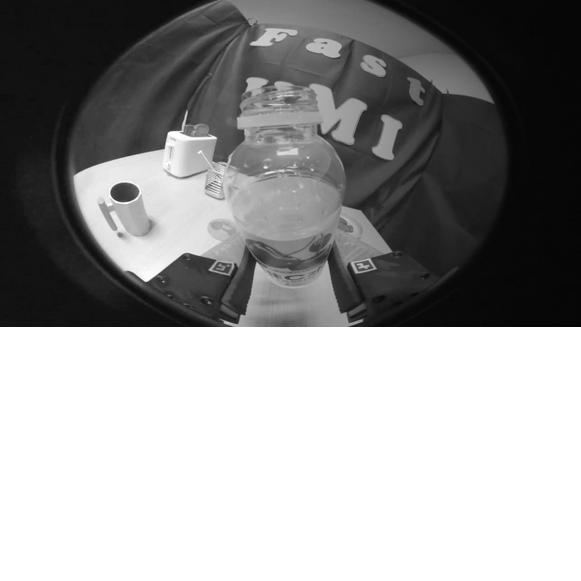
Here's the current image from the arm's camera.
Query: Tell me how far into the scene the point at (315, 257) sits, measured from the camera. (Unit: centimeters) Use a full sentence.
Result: The point at (315, 257) lies at roughly 8.1 cm from the camera.
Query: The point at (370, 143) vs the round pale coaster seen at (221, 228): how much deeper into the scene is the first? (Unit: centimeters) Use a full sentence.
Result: The front-to-back separation from the round pale coaster seen at (221, 228) back to the point at (370, 143) is 45.4 cm.
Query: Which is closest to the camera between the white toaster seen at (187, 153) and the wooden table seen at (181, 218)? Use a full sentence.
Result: When the white toaster seen at (187, 153) and the wooden table seen at (181, 218) are compared by distance to the camera, the closer is the wooden table.
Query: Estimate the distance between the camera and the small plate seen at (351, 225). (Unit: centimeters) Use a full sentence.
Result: The z-distance from the camera to the small plate seen at (351, 225) is 48.0 cm.
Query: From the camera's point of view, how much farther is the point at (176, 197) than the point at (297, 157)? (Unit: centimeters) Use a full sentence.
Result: In this image, the point at (176, 197) is behind the point at (297, 157) by roughly 27.1 cm.
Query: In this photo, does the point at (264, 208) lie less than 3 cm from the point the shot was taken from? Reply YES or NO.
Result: NO
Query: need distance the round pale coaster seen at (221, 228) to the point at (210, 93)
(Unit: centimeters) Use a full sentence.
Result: The direct distance between the round pale coaster seen at (221, 228) and the point at (210, 93) works out to 103.0 cm.
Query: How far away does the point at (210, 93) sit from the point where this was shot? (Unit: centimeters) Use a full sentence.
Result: Looking through the camera, the point at (210, 93) is about 81.0 cm away.
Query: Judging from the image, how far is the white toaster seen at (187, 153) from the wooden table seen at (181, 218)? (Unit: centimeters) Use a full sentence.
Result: A straight line from the white toaster seen at (187, 153) to the wooden table seen at (181, 218) would be 26.7 cm long.
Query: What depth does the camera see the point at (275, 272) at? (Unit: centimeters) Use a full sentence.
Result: From where the picture was taken, the point at (275, 272) is about 8.6 cm away.
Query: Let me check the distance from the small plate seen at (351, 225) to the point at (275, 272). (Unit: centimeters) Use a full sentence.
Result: The real-world distance between the small plate seen at (351, 225) and the point at (275, 272) is approximately 47.7 cm.
